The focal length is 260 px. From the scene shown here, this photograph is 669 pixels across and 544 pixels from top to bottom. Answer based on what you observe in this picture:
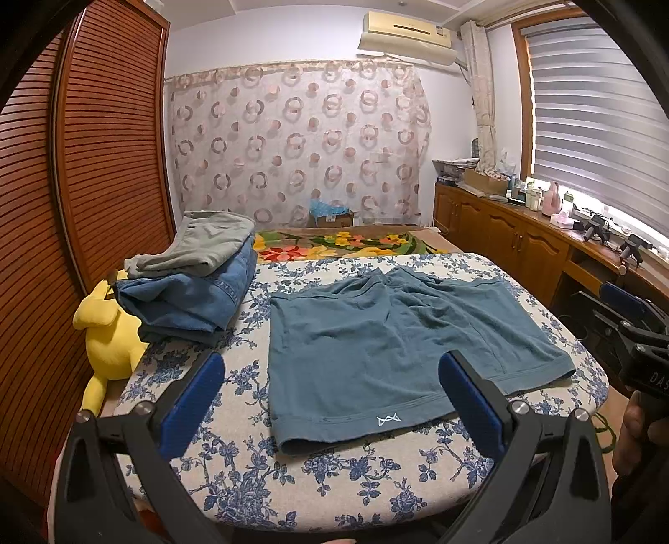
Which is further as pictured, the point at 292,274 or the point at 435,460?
the point at 292,274

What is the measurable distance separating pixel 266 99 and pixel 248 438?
2.25 m

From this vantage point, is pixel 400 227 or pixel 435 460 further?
pixel 400 227

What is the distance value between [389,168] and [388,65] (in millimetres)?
996

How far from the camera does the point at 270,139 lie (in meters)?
1.86

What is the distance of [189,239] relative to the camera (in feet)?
1.25

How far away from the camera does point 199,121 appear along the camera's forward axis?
1664mm

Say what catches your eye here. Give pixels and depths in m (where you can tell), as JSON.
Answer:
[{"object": "floral-print table", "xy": [335, 494], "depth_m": 0.157}, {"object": "yellow plush", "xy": [109, 335]}]

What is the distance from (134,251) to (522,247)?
6.642 ft

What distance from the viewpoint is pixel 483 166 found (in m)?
1.78

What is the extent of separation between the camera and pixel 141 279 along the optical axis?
264mm

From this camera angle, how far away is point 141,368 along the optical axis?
26.4 centimetres

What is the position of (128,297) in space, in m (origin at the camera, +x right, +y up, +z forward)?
(-0.253, -0.023, 0.244)

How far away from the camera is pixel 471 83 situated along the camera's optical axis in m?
1.55

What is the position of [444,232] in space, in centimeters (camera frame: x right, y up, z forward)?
(103.9, 43.1, 219.7)

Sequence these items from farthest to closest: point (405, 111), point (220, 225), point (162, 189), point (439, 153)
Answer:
point (439, 153)
point (405, 111)
point (162, 189)
point (220, 225)

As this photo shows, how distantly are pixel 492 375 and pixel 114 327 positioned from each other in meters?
0.72

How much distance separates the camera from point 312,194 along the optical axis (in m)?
2.14
